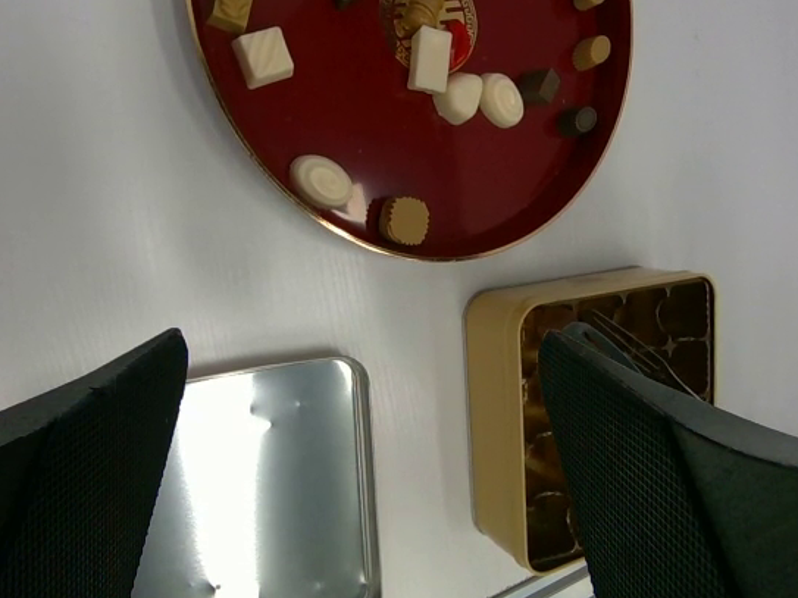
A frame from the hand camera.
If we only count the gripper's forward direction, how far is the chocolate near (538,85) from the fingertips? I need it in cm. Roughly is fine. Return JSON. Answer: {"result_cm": 25}
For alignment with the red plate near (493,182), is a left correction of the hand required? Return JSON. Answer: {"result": false}
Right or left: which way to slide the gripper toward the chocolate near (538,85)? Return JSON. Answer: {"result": "right"}
